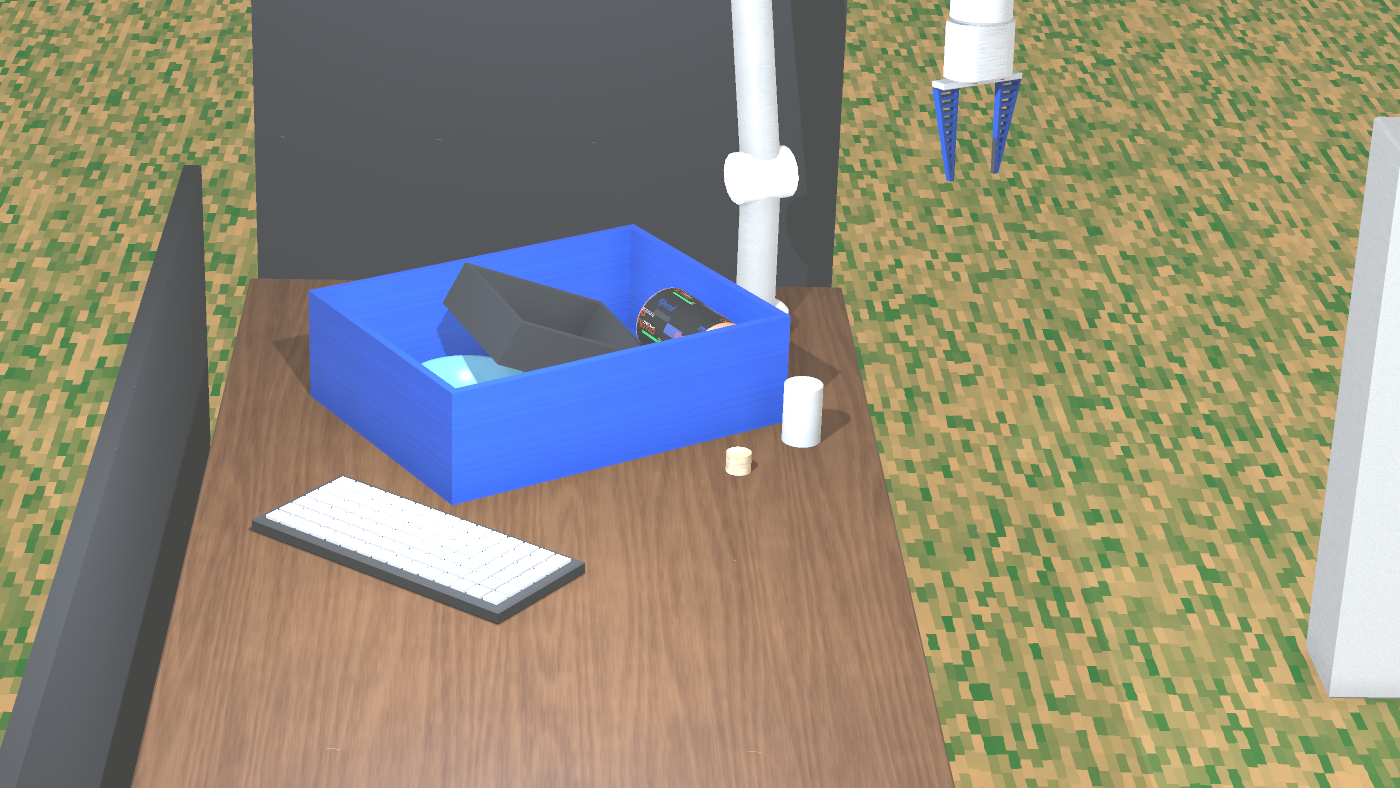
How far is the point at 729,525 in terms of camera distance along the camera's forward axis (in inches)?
118.98

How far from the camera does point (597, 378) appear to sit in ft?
10.13

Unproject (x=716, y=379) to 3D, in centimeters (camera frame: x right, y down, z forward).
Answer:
(1.7, -1.5, 317.5)

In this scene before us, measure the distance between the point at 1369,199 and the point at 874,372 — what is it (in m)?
1.30

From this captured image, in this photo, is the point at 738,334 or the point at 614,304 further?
the point at 614,304

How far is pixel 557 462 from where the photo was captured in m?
3.10

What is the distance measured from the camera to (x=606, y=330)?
10.891ft

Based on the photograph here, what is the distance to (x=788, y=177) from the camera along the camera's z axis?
336.6cm

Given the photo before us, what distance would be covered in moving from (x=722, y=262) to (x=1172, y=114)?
288.3 centimetres

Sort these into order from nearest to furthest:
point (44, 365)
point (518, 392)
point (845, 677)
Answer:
1. point (845, 677)
2. point (518, 392)
3. point (44, 365)

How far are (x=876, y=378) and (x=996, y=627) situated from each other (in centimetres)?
87.3

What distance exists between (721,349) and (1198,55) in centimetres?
392.1

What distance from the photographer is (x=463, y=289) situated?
320.8cm

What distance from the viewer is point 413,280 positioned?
3277 mm

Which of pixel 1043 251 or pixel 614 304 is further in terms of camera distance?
pixel 1043 251

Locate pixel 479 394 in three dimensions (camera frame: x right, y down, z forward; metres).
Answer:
(-0.214, 0.000, 3.012)

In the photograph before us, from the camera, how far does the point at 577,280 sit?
11.152 ft
